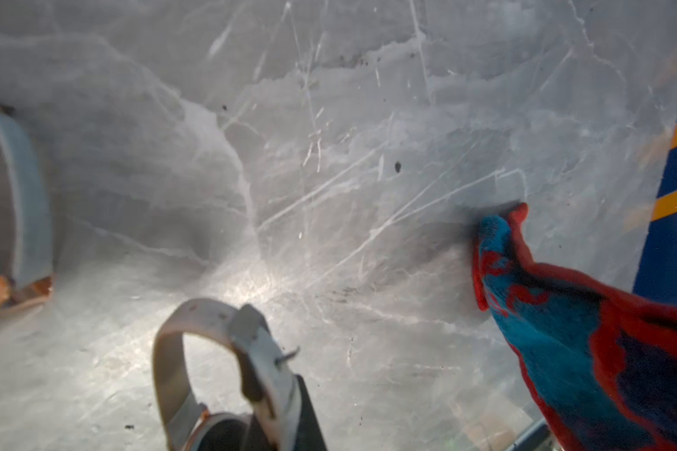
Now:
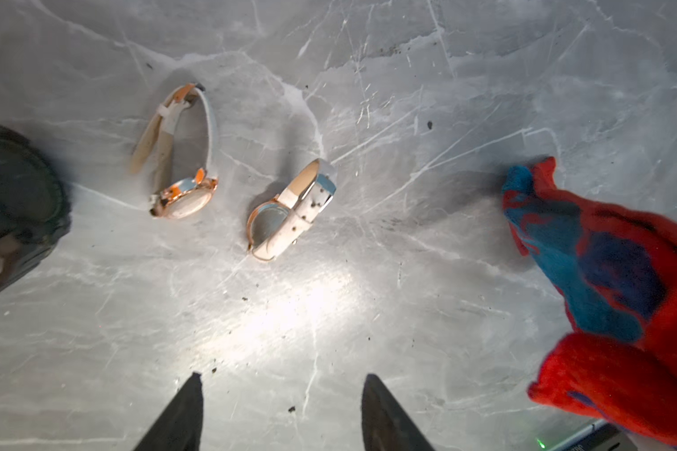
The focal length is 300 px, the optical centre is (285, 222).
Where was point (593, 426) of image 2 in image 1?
[515, 445]
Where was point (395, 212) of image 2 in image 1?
[349, 280]
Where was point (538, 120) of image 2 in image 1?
[511, 160]
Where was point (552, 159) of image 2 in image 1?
[525, 207]
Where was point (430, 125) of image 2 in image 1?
[398, 168]
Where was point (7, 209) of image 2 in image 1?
out of view
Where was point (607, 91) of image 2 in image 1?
[576, 128]
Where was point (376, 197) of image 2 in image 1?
[326, 263]
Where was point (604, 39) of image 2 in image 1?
[583, 69]
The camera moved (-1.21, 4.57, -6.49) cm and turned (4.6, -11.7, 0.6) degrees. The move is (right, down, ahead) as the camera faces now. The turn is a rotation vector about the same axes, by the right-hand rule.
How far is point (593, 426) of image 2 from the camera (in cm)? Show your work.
Match in image 1: (515, 445)
Lens distortion: small, but non-square pixels can throw off triangulation
Depth ≈ 30.8 cm
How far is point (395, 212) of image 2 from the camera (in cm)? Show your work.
Match in image 1: (349, 280)
Lens distortion: small
With the camera's turn undone = (349, 280) rotated by (-4.6, 11.7, -0.6) degrees = (420, 309)
Parallax in y = 309 - 212 = 97 px
Pixels from centre = 309 - 222 = 87 px
Depth = (focal length · move down - pixels from centre · move ahead) / parallax = (300 · 4.57 - 87 · (-6.49)) / 97 = (1371 - (-564.63)) / 97 = 1935.63 / 97 = 20.0 cm
